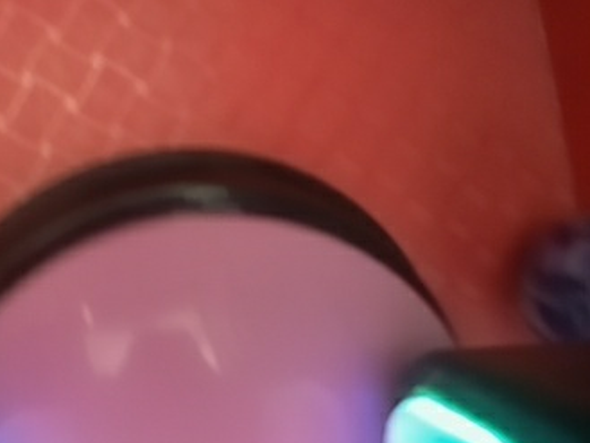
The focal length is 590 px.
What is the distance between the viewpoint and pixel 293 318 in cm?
6.9

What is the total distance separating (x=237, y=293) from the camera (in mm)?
67

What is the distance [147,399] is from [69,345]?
0.42 inches

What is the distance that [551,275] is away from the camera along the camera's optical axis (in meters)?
0.101

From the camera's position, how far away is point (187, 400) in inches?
2.57

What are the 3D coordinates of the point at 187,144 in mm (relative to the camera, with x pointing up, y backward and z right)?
(13, -96, -17)

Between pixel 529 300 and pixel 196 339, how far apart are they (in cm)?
6.4

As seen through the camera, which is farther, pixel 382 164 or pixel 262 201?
pixel 382 164

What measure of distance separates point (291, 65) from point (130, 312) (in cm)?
5.5

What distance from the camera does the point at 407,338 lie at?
74mm

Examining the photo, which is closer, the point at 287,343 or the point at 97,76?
the point at 287,343

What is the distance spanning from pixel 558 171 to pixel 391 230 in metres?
0.036

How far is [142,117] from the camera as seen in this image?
0.093m

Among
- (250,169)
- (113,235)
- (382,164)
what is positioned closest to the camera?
(113,235)

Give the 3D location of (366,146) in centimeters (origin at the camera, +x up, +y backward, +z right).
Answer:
(1.3, -10.6, 1.2)

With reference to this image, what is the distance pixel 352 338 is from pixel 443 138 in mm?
52

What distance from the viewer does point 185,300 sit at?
0.213ft

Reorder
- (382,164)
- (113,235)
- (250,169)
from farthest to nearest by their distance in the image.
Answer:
(382,164) > (250,169) > (113,235)

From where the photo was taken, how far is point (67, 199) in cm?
7.7

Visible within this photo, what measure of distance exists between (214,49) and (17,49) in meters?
0.032

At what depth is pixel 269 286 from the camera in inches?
2.67

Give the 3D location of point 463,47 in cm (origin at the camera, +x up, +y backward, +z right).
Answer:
(3.1, -11.1, 3.0)

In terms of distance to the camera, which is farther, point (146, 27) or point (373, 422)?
point (146, 27)
